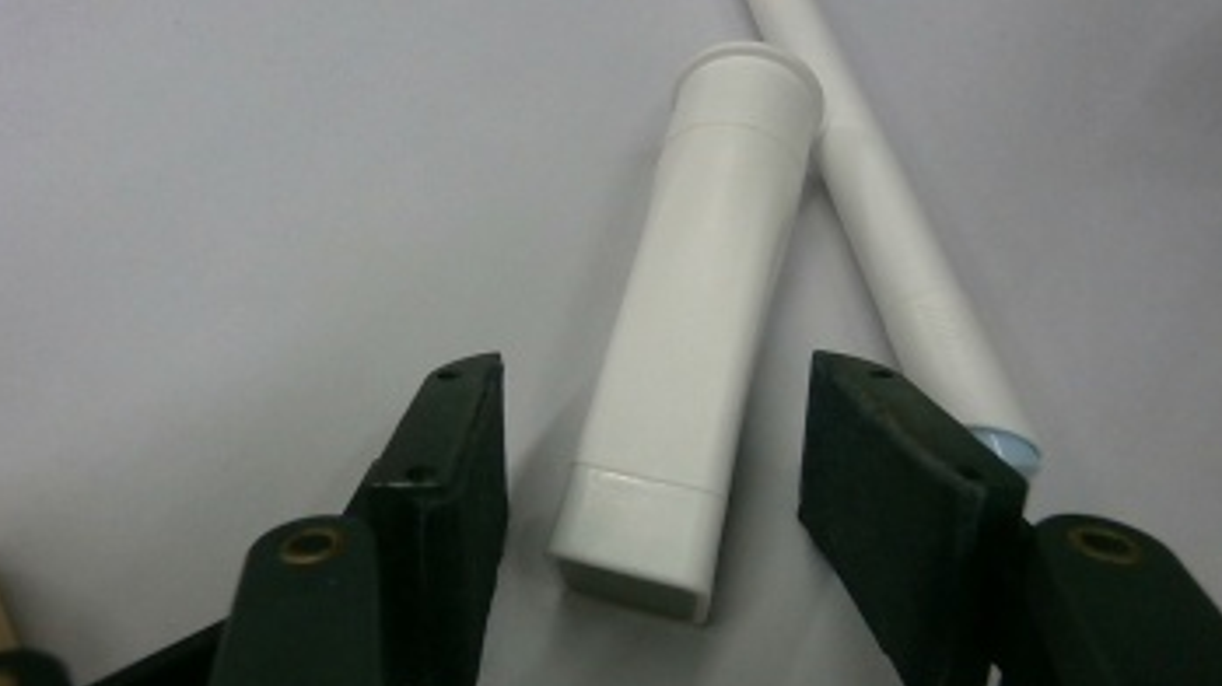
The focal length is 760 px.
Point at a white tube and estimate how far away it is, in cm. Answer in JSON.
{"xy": [635, 544], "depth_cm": 9.4}
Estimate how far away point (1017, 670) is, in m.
0.064
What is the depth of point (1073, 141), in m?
0.149
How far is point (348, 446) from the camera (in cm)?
12.3
